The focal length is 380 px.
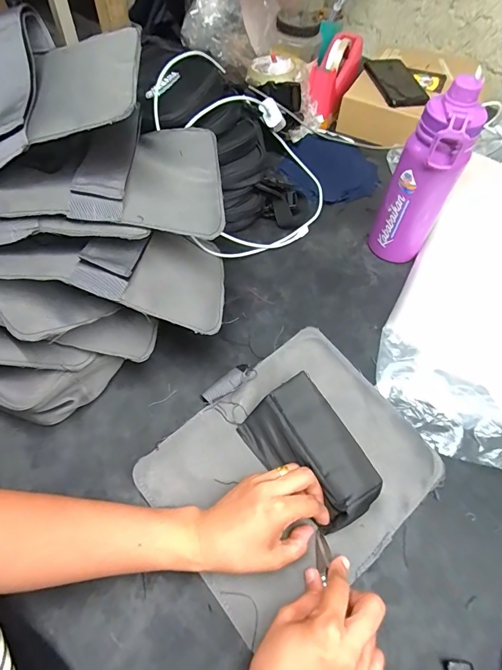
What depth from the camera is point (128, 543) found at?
1.031ft

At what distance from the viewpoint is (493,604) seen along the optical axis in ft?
1.156

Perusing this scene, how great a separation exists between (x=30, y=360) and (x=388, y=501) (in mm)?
391

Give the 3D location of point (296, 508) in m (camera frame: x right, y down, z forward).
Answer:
(0.039, 0.149, 0.330)

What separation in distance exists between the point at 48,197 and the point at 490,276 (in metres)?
0.586

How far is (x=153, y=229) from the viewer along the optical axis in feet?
1.329

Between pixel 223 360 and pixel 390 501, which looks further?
pixel 223 360

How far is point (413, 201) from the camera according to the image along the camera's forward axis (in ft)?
1.658

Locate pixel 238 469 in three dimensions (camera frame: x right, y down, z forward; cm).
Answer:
(-1.3, 13.7, 39.1)

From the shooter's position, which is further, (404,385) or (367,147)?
(367,147)

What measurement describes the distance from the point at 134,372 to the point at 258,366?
5.94 inches

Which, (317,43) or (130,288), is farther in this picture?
(317,43)

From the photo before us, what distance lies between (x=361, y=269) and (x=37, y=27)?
0.505 metres

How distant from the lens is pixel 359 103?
0.716 m

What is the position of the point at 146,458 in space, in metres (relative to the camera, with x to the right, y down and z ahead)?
(-0.107, 0.127, 0.393)

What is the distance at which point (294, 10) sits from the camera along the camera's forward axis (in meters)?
0.744

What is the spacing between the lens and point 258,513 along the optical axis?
0.326 metres

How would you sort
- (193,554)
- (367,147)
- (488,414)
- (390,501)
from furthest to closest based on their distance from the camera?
(367,147) → (488,414) → (390,501) → (193,554)

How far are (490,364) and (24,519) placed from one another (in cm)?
51.4

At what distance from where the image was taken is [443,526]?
38.7 centimetres

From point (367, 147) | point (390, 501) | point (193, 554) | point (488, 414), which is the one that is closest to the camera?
point (193, 554)

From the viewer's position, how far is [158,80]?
1.781 ft

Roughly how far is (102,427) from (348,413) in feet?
0.902
